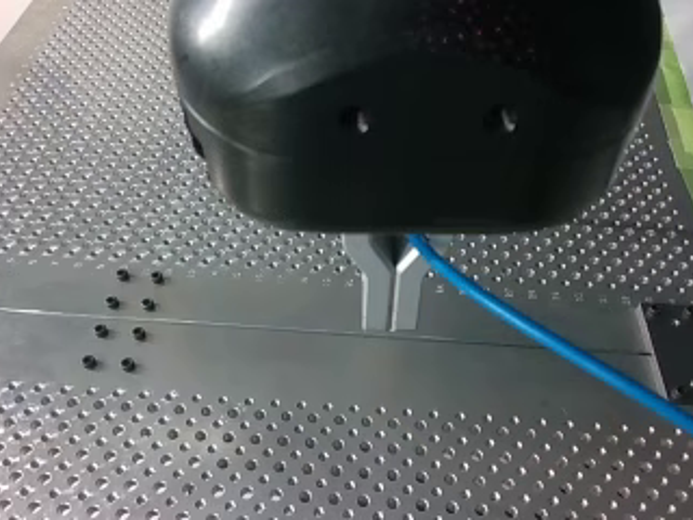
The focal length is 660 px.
**Please tell me the depth of the spot at (618, 284) as seen from the camera. I need it in mm. Number only.**
581

**Measured from the camera, is the spot at (416, 330) farther than the spot at (672, 202)? (yes/no)**
No.

**Camera distance of the spot at (70, 427), in mm? Number only.**
476

**What's the depth of the spot at (195, 360) in this frame, in mm? Number only.**
517

**If I drew a straight line from the spot at (416, 330) to the spot at (650, 239), how long would it be, in mm? Number only.**
251

